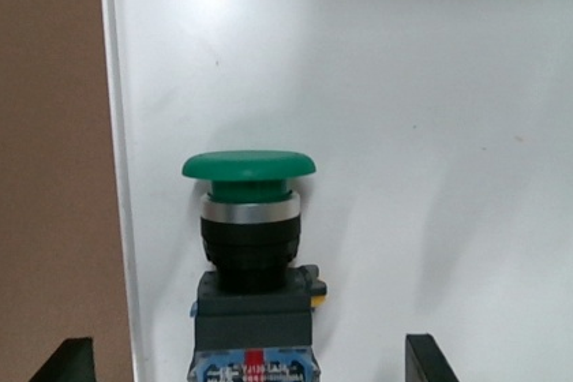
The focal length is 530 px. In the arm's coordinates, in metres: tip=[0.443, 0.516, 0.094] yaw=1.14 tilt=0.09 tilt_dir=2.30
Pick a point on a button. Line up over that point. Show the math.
Button: at (247, 276)
Where the gripper would land: (249, 345)
Gap right in the picture: about 0.001 m
Gap up in the picture: about 0.027 m
Picture right, in the arm's axes = (cos(yaw), sin(yaw)) = (cos(1.14), sin(1.14)) = (0.418, 0.909)
Picture up, in the arm's axes = (-sin(yaw), cos(yaw)) = (-0.909, 0.418)
Move = gap right * picture right + gap up * picture up = 0.001 * (0.418, 0.909) + 0.027 * (-0.909, 0.418) = (-0.024, 0.012) m
New position = tip + move = (0.443, 0.516) + (-0.024, 0.012) = (0.419, 0.528) m
Distance to move = sqrt((-0.024)^2 + 0.012^2) = 0.027 m
Lined up already (within 0.02 m)? 0.027 >= 0.02, so no
